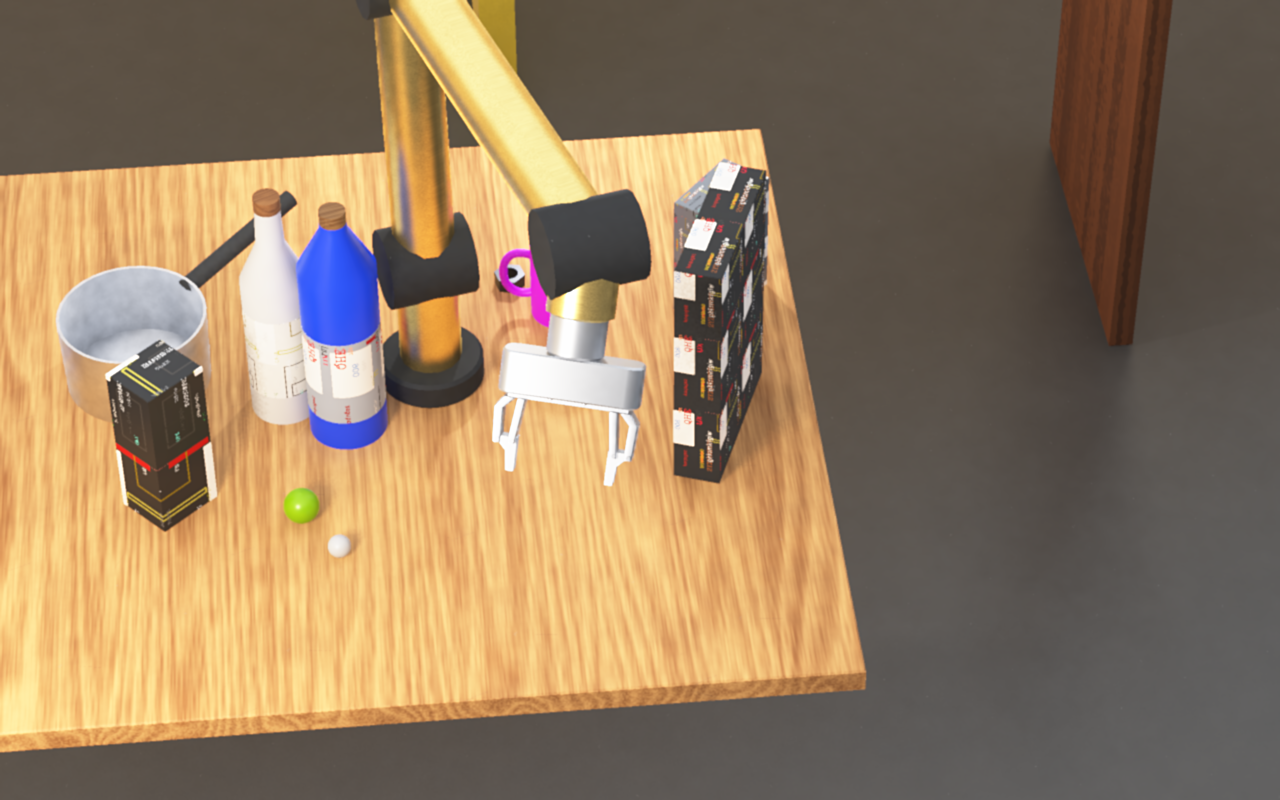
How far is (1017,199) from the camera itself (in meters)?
5.478

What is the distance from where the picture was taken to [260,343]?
12.958ft

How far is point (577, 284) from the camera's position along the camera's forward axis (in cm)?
347.0

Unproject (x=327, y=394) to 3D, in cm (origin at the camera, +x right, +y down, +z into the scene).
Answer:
(-34.8, -0.6, 394.3)

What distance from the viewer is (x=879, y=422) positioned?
510.1cm

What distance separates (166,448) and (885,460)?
1.488 m

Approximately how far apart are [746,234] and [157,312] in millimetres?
740

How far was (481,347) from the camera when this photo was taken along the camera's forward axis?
160.38 inches

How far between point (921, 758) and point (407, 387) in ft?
3.252

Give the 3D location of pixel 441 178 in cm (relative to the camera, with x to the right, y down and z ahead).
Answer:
(-21.7, -24.2, 387.3)

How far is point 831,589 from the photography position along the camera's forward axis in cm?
382.6

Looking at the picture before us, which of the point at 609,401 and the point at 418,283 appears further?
the point at 418,283

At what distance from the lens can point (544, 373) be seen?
11.500 feet

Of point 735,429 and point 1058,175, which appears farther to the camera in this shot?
point 1058,175

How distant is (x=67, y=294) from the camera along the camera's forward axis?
405.1 cm

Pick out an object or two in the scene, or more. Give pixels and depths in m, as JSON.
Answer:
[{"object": "box", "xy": [718, 321], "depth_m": 3.790}, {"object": "bottle", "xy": [273, 318], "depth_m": 3.920}]

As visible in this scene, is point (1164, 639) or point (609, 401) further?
point (1164, 639)

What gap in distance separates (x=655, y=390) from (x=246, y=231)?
1.674ft
